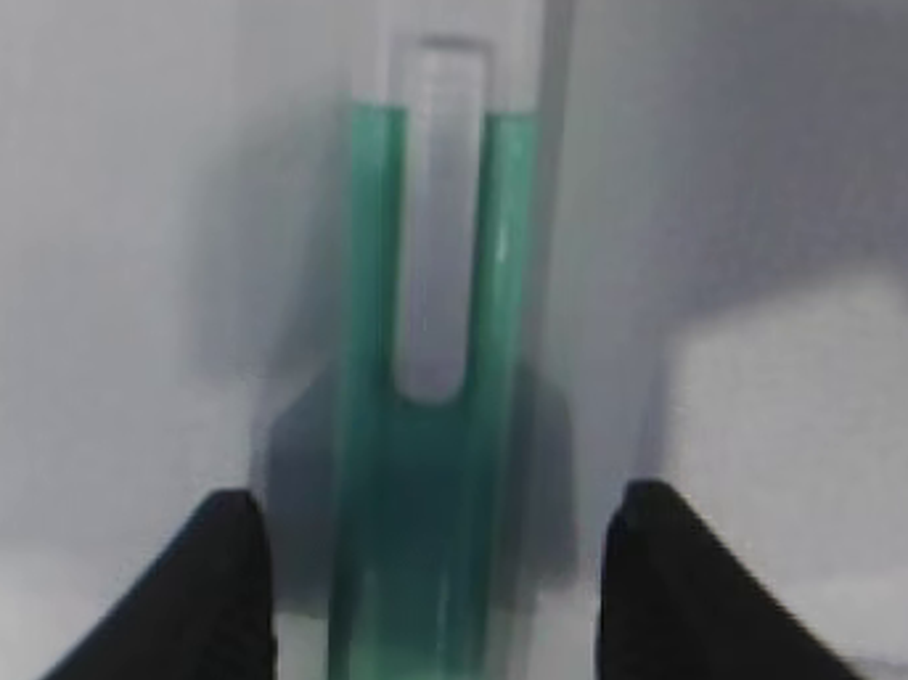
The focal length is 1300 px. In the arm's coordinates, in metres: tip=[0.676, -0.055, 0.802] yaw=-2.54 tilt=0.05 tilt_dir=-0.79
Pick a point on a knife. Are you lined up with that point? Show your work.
Knife: at (424, 543)
Spot straight below the gripper: (430, 524)
Error right in the image ≈ -0.001 m
Error up in the image ≈ 0.002 m
Image right, in the arm's axes = (cos(yaw), sin(yaw)) = (cos(-2.54), sin(-2.54)) = (-0.824, -0.566)
Image up, in the arm's axes = (-sin(yaw), cos(yaw)) = (0.566, -0.824)
Move = error right · image right + error up · image up = -0.001 · (-0.824, -0.566) + 0.002 · (0.566, -0.824) = (0.002, -0.001) m
Goal = tip + move = (0.676, -0.055) + (0.002, -0.001) = (0.678, -0.056) m
Distance to move = √(0.002² + (-0.001)²) = 0.002 m
Lined up (within 0.02 m)? 0.002 < 0.02, so yes
